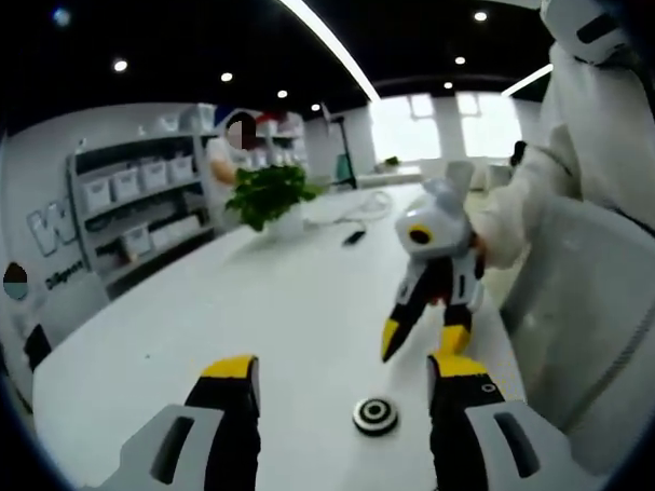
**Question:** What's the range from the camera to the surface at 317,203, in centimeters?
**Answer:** It's roughly 157.1 centimeters from the lens.

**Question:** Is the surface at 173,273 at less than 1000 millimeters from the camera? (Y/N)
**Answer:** Y.

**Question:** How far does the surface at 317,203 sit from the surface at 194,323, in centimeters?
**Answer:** Just about 126.5 centimeters.

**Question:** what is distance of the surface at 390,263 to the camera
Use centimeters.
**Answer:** 50.2 centimeters.

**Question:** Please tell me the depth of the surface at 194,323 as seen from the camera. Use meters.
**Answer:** 0.409 meters or so.

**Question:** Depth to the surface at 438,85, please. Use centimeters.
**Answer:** Its depth is about 366.8 centimeters.

